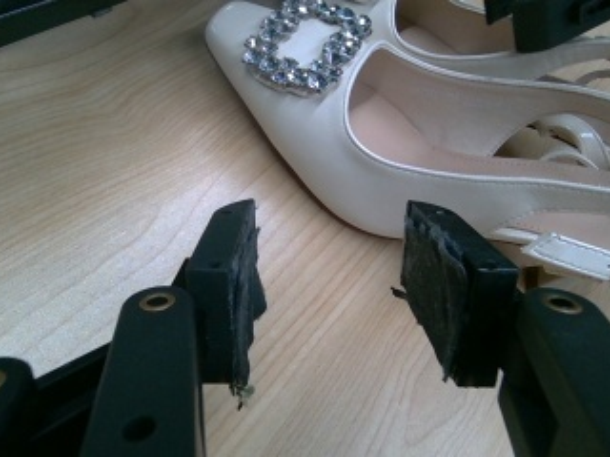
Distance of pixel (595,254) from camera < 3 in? No
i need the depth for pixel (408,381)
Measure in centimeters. About 16.9 cm
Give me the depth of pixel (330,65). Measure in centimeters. About 16.4 cm
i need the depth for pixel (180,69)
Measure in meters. About 0.192 m
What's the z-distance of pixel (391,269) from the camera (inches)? About 7.4 in
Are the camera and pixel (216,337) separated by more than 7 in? No
